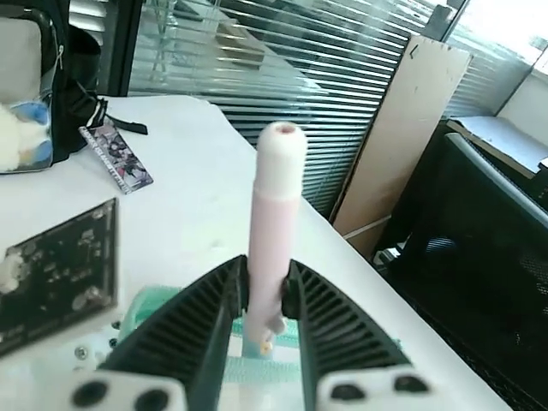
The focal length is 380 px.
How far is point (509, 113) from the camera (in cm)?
179.2
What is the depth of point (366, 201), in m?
1.382
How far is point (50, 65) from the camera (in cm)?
38.7
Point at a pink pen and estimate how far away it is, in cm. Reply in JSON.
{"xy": [282, 141], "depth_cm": 11.3}
